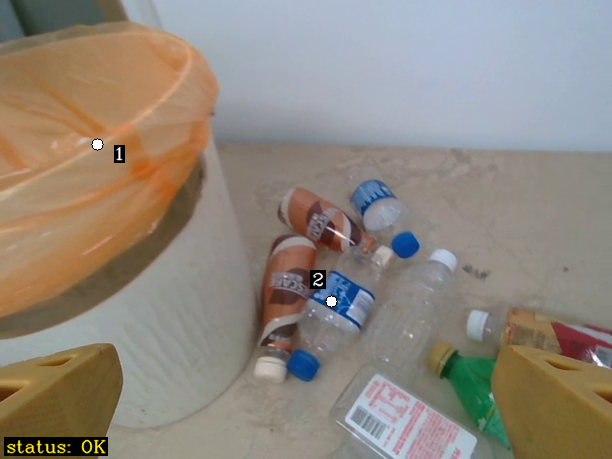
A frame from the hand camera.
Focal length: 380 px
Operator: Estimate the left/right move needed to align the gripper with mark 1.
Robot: 104 mm to the left.
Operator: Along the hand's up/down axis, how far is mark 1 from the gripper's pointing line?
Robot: 26 mm up.
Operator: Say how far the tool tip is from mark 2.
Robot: 319 mm.
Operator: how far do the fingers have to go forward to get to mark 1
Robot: 114 mm.
